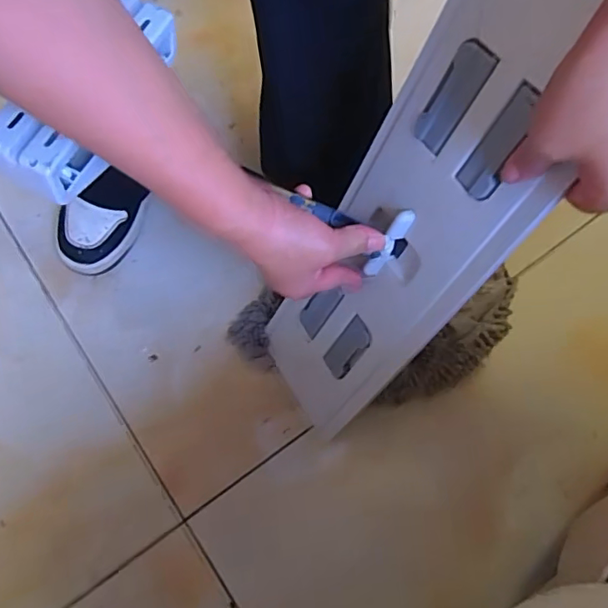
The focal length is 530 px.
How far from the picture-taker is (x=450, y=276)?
0.39 meters

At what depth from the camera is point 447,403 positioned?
0.60 meters

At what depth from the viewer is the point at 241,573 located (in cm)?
51.5

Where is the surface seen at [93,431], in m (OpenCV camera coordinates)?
(-0.227, 0.137, 0.560)

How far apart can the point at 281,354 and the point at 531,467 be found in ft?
0.96

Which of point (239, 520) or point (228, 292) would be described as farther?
point (228, 292)

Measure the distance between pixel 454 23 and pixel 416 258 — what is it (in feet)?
0.53

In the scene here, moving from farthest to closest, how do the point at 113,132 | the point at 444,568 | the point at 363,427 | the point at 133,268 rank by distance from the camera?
the point at 133,268 → the point at 363,427 → the point at 444,568 → the point at 113,132

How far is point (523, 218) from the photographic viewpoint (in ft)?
1.11

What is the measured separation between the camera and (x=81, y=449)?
0.55 m

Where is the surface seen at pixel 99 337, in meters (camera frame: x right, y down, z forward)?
(-0.236, 0.039, 0.602)

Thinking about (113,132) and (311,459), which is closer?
(113,132)

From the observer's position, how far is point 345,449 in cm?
57.0

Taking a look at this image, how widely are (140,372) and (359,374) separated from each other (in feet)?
0.84

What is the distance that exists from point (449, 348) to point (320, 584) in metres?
0.27

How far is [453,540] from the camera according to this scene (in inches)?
20.77

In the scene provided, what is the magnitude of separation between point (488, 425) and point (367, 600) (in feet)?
0.73

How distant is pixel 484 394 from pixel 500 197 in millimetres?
331

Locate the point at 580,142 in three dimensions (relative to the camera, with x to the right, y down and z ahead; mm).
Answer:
(135, -79, 262)

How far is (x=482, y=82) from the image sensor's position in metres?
0.34

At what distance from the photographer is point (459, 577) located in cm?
51.0

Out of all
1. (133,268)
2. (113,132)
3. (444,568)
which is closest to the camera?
(113,132)

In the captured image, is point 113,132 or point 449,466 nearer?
point 113,132
